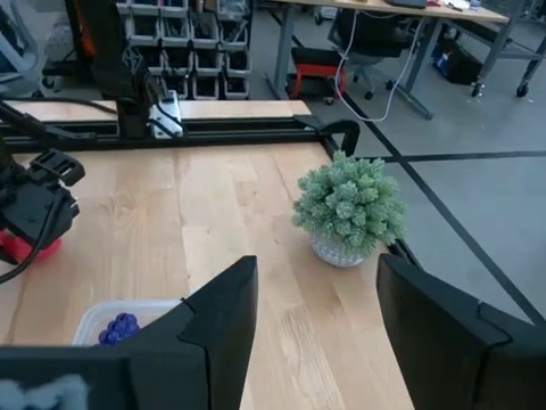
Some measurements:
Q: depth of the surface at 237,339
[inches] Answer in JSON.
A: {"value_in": 3.1}
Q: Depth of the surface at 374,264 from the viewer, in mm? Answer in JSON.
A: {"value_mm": 530}
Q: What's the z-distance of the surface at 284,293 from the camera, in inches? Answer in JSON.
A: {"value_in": 18.7}
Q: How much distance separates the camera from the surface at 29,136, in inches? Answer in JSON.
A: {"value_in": 24.3}
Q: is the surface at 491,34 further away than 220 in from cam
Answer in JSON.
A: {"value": false}
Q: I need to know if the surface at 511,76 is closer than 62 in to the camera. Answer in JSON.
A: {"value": false}
